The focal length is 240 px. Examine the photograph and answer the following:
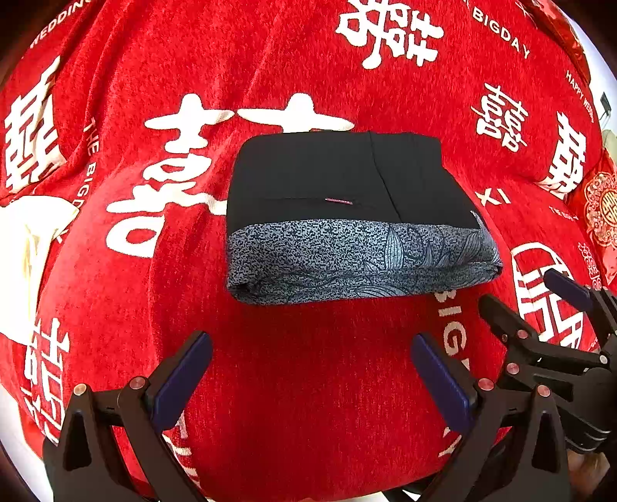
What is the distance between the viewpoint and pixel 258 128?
326 mm

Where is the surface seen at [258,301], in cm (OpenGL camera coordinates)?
(-4.1, -3.1, -18.6)

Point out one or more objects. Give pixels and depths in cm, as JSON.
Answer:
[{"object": "red cloth", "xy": [308, 57], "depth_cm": 25.8}, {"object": "black pants", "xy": [339, 185], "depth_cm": 19.8}]

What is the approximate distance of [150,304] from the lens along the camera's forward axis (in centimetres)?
16.7

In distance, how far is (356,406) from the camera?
0.163 m

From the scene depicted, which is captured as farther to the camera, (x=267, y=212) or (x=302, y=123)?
(x=302, y=123)

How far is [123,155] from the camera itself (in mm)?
312

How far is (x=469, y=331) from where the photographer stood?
206 millimetres

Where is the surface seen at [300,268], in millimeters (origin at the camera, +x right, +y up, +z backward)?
(-7, -4, -157)

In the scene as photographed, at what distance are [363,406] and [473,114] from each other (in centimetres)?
55.8

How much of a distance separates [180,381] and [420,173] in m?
0.269

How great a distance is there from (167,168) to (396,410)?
419mm

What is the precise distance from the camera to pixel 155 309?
0.167 meters

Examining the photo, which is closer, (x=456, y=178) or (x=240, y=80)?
(x=240, y=80)

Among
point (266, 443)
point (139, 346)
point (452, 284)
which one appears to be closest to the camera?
point (266, 443)

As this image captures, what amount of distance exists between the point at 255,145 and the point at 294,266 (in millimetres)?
168

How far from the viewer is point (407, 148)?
0.243 metres

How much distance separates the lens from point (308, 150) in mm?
227
